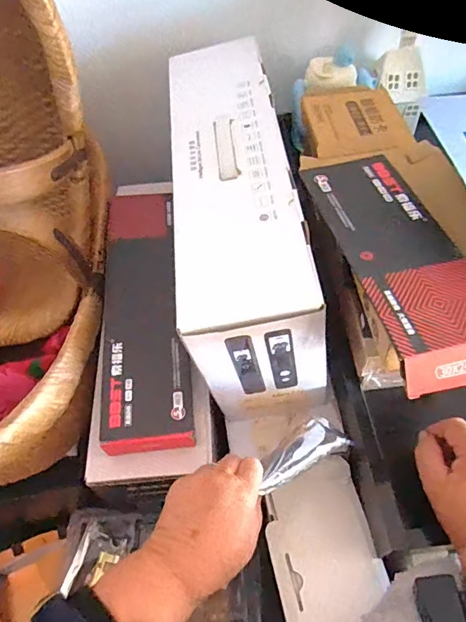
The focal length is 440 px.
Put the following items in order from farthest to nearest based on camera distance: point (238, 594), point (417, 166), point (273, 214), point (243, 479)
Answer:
point (238, 594)
point (417, 166)
point (273, 214)
point (243, 479)

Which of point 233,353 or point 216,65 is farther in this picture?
point 216,65

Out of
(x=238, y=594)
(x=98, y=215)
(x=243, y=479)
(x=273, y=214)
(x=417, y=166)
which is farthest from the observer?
(x=98, y=215)

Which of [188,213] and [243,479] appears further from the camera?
[188,213]

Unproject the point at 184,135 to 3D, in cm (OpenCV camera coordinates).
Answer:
(-5.7, -20.7, 52.0)

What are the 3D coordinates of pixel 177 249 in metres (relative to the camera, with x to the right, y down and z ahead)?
(-0.054, -0.060, 0.431)

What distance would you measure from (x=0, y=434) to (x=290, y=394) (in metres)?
0.304

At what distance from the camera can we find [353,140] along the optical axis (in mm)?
523

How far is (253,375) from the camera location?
1.465 ft

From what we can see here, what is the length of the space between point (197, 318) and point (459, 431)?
0.856ft

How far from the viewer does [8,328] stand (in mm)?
643

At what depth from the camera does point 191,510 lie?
366 millimetres

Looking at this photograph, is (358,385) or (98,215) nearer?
(358,385)

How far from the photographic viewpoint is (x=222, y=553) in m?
0.354

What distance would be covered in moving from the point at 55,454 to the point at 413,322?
45.7 cm

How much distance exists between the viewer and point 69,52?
1.662 ft

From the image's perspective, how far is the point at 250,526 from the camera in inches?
14.75

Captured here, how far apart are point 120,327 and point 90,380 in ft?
0.259

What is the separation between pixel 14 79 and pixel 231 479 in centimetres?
69.1

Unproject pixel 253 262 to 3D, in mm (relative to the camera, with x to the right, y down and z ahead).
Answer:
(18, -44, 407)

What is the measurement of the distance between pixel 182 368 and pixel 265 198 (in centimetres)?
21.8

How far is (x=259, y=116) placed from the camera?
0.520 meters

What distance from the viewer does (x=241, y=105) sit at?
53.7 cm
